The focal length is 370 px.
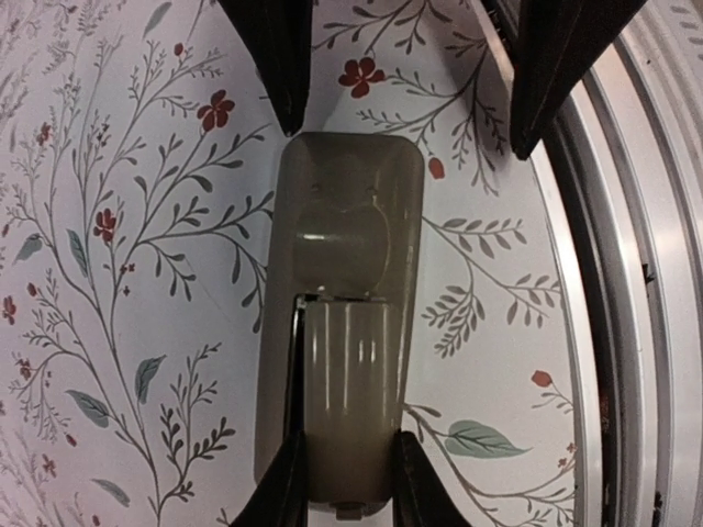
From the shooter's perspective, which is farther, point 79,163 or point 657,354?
point 79,163

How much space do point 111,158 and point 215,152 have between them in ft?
0.196

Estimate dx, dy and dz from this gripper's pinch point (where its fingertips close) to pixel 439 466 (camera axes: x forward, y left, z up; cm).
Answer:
(2.9, -3.4, -2.6)

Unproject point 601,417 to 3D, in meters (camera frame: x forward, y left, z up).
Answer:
(0.122, -0.106, -0.066)

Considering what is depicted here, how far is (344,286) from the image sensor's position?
0.110m

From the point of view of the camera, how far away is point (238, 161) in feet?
0.466

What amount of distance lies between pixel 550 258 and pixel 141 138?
0.181 metres

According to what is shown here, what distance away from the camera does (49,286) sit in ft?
0.495

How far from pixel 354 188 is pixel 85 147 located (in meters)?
0.148

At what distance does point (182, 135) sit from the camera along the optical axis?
0.147 metres

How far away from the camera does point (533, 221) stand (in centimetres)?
12.7

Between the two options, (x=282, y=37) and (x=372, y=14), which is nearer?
(x=282, y=37)

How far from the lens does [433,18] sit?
0.138m

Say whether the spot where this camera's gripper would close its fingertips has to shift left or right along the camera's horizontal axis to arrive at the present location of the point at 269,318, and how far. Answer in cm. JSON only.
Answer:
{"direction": "left", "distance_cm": 2.5}

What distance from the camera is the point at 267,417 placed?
0.115 m

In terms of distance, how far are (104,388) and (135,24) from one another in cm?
19.3

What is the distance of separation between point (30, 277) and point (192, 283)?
0.370 feet

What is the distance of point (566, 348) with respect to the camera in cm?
12.1

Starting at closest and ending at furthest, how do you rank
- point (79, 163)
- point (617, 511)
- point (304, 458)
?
point (304, 458)
point (617, 511)
point (79, 163)

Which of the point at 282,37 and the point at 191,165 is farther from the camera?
the point at 191,165

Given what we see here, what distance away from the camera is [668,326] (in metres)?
0.115

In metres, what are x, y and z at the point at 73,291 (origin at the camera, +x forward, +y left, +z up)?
(0.148, 0.134, -0.016)

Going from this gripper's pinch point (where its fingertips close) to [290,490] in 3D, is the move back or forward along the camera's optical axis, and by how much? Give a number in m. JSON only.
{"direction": "back", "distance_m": 0.027}

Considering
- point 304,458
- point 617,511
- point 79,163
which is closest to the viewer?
point 304,458

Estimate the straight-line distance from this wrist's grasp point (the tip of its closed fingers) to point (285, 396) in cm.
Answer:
2.8

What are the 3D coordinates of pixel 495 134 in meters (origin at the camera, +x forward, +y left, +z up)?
(0.131, -0.056, 0.047)

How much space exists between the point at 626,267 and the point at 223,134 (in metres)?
0.172
